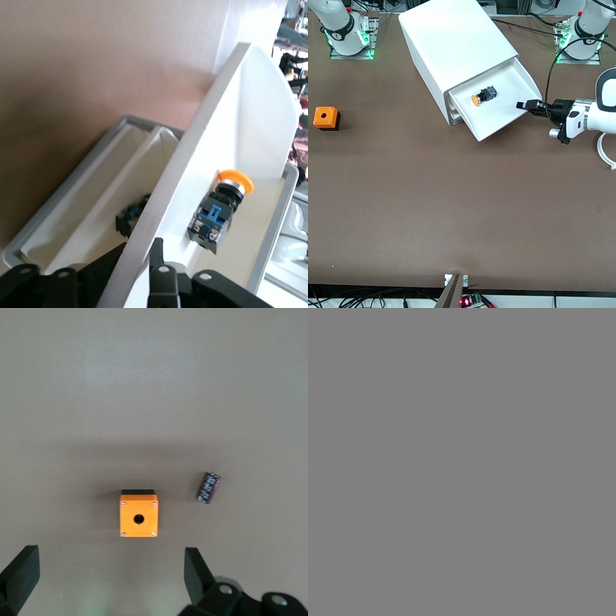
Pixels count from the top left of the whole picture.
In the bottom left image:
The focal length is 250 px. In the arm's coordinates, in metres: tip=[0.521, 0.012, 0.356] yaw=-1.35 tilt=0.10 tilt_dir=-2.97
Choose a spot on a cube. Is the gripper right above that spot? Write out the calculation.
Cube: at (139, 515)
Where the gripper would land: (124, 454)
Error right in the image ≈ 0.030 m
Error up in the image ≈ -0.119 m
Image right, in the arm's axes = (cos(yaw), sin(yaw)) = (cos(-1.35), sin(-1.35)) = (0.219, -0.976)
Image up, in the arm's axes = (-sin(yaw), cos(yaw)) = (0.976, 0.219)
Move = error right × image right + error up × image up = 0.030 × (0.219, -0.976) + (-0.119) × (0.976, 0.219) = (-0.110, -0.055) m
Goal = tip + move = (0.521, 0.012) + (-0.110, -0.055) = (0.411, -0.043) m
Length of the move = √((-0.110)² + (-0.055)²) = 0.123 m
Lined up (within 0.02 m)? 0.123 ≥ 0.02, so no
